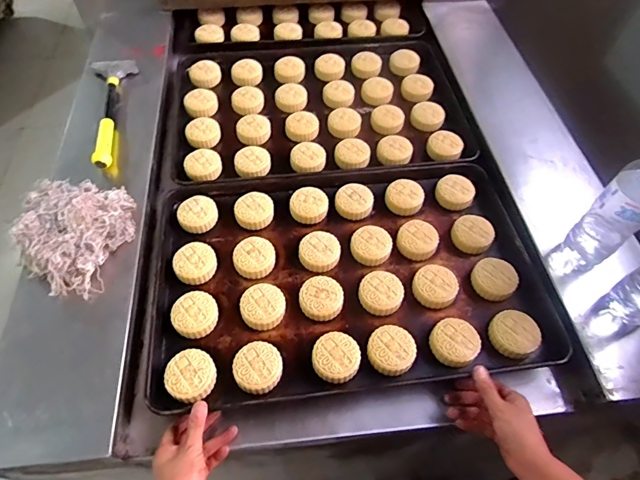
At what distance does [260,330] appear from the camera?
0.650 m

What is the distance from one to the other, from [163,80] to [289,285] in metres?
0.561

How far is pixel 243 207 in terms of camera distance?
0.751 meters

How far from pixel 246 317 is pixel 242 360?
68 mm

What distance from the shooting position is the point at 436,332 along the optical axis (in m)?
0.634

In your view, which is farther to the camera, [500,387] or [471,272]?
[471,272]

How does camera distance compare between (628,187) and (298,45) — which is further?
(298,45)

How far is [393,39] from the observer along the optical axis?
1.071 metres

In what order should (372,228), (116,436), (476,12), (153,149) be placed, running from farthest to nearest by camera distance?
(476,12) → (153,149) → (372,228) → (116,436)

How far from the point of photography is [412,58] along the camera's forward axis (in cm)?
101.8

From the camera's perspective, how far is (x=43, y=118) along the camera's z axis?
2068 mm

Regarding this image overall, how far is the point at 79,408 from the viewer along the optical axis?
1.842 ft

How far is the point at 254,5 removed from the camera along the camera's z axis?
42.46 inches

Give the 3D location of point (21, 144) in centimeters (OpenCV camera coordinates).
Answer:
(-142.7, -45.5, 201.6)

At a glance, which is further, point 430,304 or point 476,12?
point 476,12

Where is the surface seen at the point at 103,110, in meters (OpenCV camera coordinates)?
(-0.431, -0.258, 0.843)

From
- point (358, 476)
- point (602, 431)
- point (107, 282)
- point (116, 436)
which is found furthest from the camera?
point (358, 476)

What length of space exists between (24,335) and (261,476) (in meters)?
0.917

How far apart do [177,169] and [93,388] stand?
0.398m

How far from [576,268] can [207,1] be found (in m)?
0.993

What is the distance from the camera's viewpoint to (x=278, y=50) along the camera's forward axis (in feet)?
3.370

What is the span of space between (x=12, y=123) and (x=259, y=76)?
1714 mm

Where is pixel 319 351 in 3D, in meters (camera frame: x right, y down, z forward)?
(-0.002, 0.158, 0.608)
